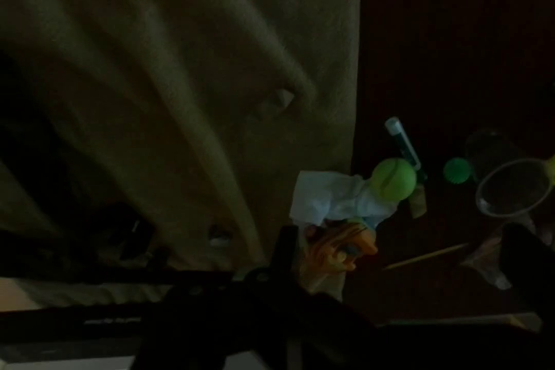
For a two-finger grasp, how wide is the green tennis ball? 6.7 cm.
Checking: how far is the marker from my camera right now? 51.6 cm.
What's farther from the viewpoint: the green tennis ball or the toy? The toy.
